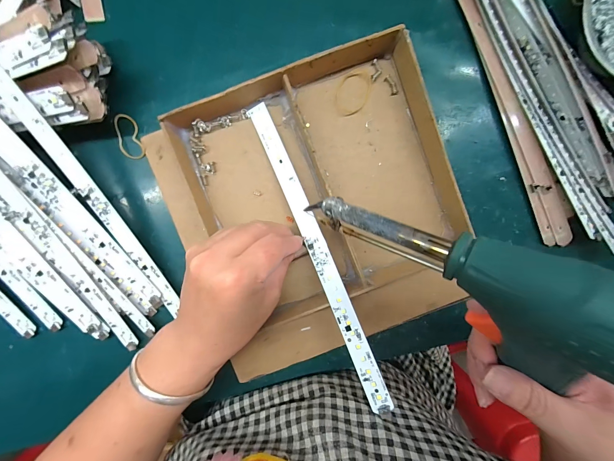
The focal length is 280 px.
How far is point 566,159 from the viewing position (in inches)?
10.19

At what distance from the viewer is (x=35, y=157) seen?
22.7cm

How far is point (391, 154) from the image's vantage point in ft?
0.878

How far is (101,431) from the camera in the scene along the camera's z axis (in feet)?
0.664

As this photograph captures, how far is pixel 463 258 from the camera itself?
0.136 metres

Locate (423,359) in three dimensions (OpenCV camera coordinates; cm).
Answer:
(16.7, 18.5, 39.8)

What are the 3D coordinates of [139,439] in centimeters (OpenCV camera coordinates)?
(-12.3, 15.5, 20.5)

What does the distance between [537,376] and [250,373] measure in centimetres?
22.9

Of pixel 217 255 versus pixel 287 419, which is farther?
pixel 287 419

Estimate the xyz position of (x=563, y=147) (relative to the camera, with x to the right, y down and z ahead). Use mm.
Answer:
(241, -78, 260)

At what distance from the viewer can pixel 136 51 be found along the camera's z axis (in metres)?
0.264

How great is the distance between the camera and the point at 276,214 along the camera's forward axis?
26.6 cm

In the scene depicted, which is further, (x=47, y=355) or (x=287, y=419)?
(x=47, y=355)

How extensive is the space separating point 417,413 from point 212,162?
0.937 feet

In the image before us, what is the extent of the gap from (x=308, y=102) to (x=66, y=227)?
0.806 feet

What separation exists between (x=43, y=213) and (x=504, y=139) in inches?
16.76

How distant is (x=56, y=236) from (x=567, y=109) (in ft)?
1.555

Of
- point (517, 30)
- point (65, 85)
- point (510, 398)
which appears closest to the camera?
point (510, 398)

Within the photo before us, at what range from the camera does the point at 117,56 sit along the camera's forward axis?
261 millimetres

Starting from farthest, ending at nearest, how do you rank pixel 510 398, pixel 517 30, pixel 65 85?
pixel 517 30 > pixel 65 85 > pixel 510 398

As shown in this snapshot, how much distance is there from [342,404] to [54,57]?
0.339m

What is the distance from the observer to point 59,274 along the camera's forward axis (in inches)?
9.96

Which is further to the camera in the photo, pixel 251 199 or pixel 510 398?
pixel 251 199
